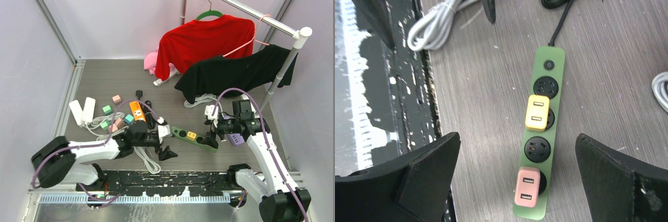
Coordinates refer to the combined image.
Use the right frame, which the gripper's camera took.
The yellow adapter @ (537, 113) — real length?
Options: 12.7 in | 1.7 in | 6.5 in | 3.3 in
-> 1.7 in
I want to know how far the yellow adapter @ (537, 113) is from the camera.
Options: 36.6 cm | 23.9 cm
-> 23.9 cm
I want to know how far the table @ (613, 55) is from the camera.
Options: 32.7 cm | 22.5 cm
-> 32.7 cm
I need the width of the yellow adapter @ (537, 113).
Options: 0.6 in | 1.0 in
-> 1.0 in
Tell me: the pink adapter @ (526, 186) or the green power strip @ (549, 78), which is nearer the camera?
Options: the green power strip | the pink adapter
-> the pink adapter
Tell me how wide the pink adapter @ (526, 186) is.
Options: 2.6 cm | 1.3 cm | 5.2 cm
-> 2.6 cm
